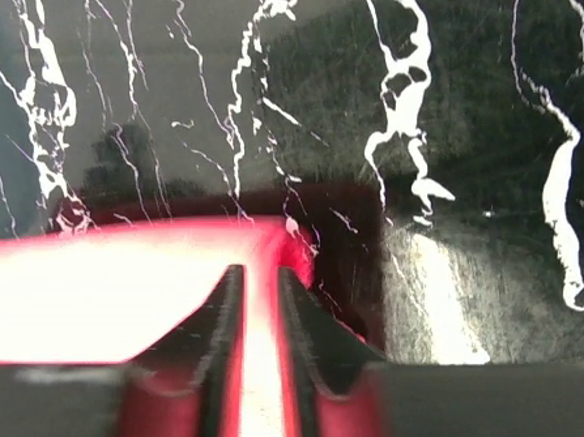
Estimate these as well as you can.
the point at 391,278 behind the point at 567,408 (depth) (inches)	5.8
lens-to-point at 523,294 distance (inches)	6.2
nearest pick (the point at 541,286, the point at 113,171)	point at 541,286
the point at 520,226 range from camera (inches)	6.0
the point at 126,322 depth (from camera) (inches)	8.3
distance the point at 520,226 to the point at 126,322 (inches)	6.0
